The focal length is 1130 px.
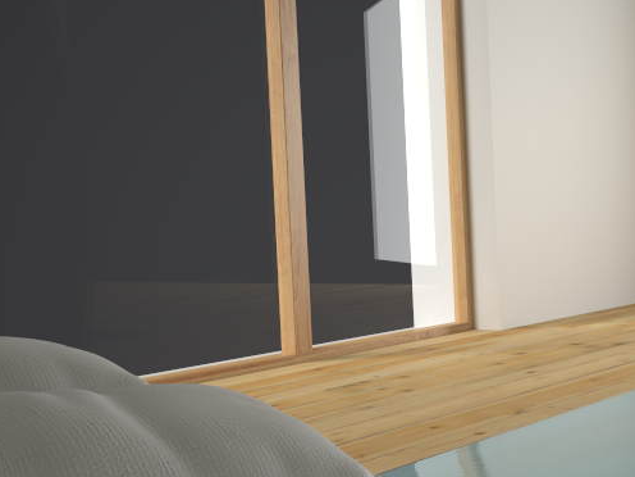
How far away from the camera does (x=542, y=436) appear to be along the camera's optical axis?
7.69 feet

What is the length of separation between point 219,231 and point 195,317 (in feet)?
0.91

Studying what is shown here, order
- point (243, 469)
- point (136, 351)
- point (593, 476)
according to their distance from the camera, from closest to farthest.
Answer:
point (243, 469) → point (593, 476) → point (136, 351)

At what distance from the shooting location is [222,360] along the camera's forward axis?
139 inches

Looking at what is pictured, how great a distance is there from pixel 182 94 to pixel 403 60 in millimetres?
1091

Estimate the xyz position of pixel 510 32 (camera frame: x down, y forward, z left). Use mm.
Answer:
(-817, 4475, -766)

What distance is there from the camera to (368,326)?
403 centimetres

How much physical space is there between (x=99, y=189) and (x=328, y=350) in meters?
1.04

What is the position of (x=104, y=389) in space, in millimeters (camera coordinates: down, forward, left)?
(76, 579, 107)

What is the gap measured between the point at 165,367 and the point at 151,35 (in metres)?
0.97

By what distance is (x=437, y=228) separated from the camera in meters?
4.35

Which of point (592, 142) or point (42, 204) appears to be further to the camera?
point (592, 142)

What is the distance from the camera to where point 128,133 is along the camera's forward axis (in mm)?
3282

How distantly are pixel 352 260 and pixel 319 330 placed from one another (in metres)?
0.29

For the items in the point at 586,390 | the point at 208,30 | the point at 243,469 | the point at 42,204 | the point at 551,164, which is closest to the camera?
the point at 243,469

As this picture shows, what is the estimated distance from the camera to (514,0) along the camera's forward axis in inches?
177

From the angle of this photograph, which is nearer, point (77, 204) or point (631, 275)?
point (77, 204)

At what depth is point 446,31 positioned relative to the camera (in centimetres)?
441

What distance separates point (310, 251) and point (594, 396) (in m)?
1.31

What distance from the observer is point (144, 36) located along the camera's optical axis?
3.33m

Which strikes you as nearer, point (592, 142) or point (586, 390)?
point (586, 390)

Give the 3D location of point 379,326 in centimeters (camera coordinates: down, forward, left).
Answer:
(32, 408, -22)

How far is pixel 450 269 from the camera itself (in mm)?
4402
